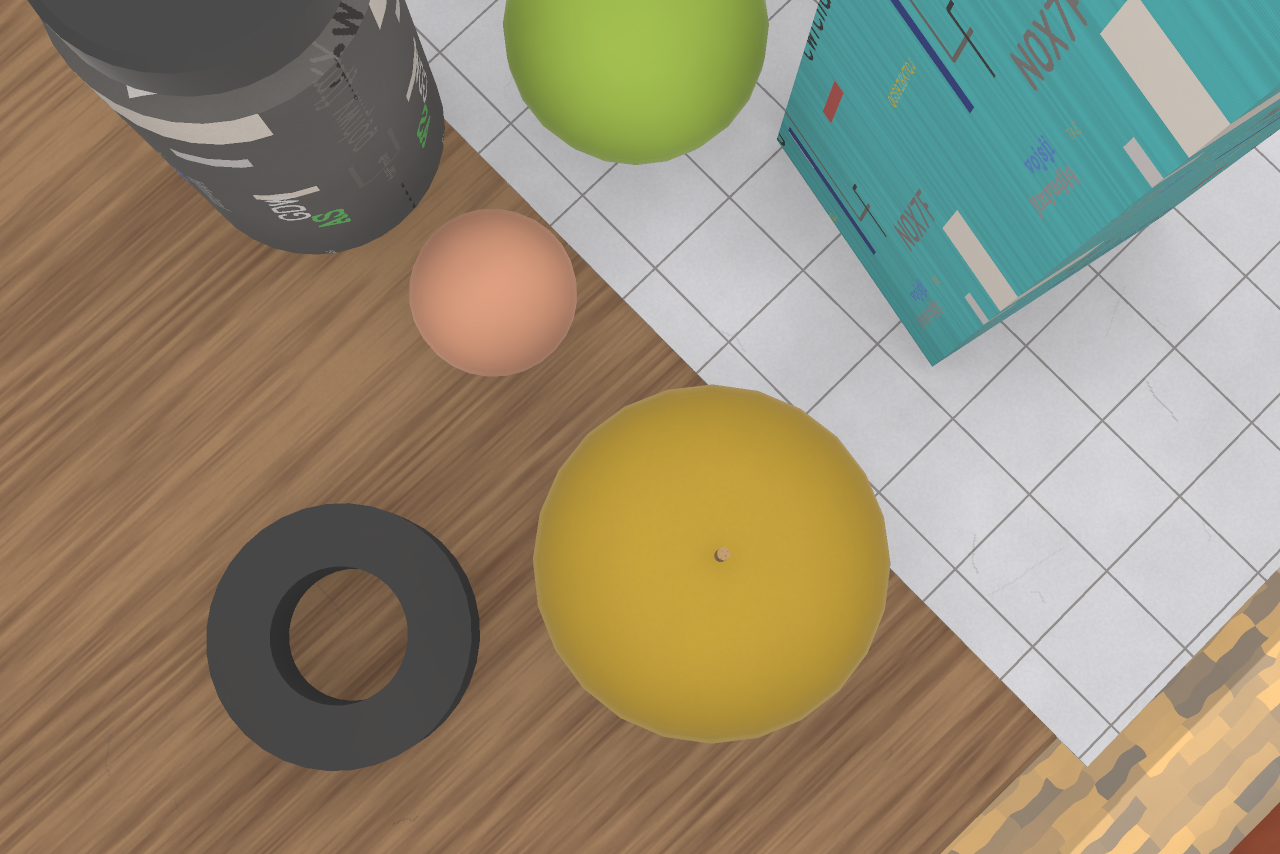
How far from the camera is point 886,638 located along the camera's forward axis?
0.354m

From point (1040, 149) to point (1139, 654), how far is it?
166 millimetres

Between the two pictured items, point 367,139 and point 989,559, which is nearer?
point 367,139

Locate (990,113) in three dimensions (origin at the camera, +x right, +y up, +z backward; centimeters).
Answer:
(5.9, 5.3, -24.4)

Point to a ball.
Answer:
[493, 292]

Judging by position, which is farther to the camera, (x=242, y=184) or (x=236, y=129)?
(x=242, y=184)

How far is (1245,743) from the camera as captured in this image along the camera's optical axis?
1025mm

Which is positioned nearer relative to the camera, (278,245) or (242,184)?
(242,184)

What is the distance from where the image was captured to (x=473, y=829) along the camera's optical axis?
348mm

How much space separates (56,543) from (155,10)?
0.162 meters

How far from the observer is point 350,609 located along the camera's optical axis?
35.5cm

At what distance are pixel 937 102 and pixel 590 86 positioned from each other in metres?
0.089

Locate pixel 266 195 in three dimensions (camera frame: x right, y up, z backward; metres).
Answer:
(-0.080, 0.049, -0.308)

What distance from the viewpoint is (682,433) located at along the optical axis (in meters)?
0.296

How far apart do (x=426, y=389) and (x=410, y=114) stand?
0.073m

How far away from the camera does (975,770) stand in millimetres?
351

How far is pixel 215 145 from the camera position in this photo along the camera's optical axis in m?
0.275

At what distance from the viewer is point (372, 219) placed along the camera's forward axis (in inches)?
13.57
